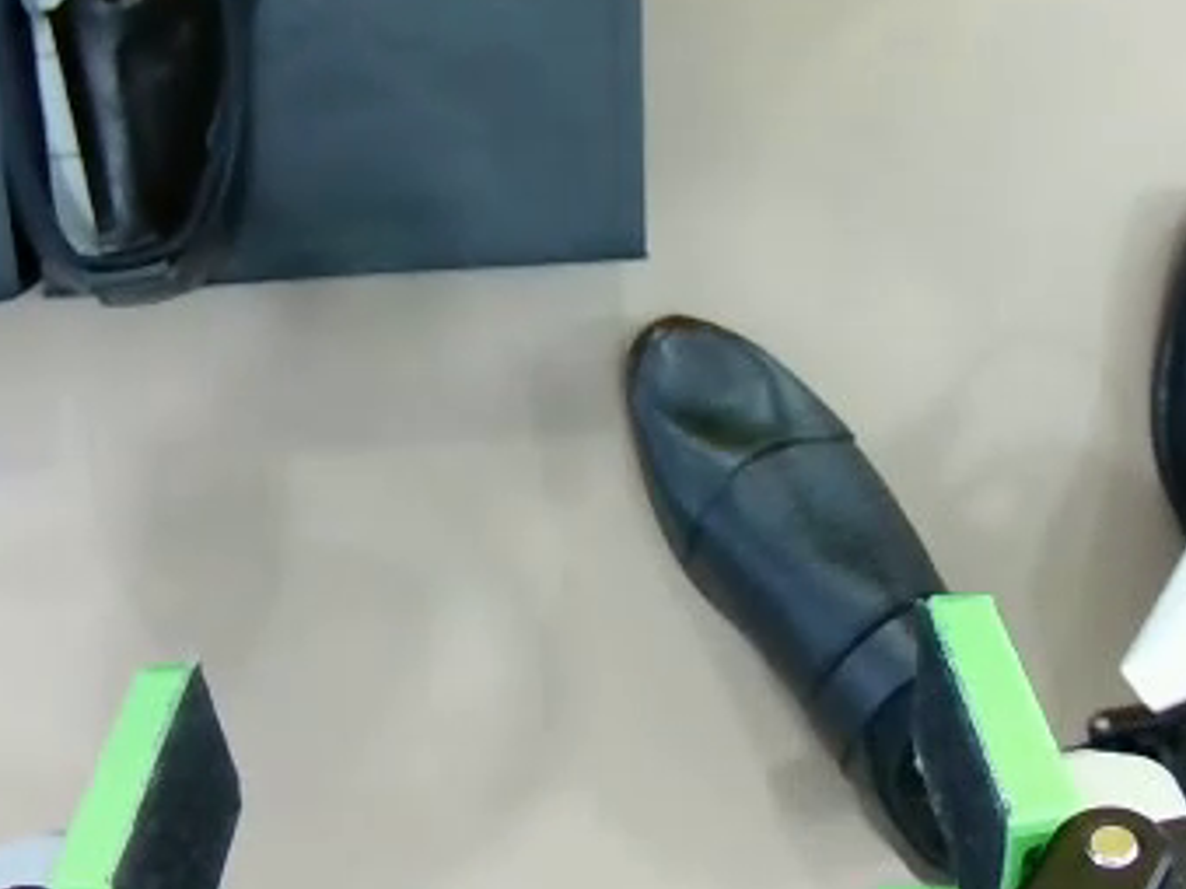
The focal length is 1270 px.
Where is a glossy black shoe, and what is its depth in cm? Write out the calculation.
Location: (778, 519)
Edges: (742, 632), (908, 521)
Span in the image = sqrt((908 - 742)^2 + (632 - 521)^2) = 200 px
Actual span: about 7.7 cm
Distance from the camera = focal length * actual span / span in the image = 1270 * 7.7 / 200 = 48.9 cm
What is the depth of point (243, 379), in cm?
48.4
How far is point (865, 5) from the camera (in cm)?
53.8
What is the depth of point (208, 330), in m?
0.482
